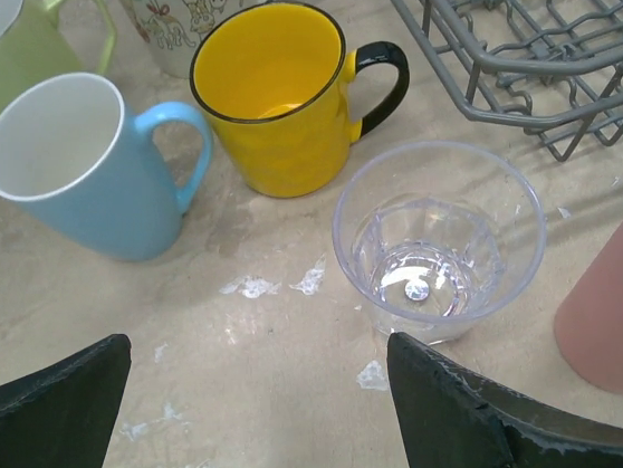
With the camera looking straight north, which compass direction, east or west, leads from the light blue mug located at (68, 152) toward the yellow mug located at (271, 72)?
East.
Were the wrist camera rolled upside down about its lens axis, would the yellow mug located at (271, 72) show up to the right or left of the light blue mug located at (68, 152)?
Left.
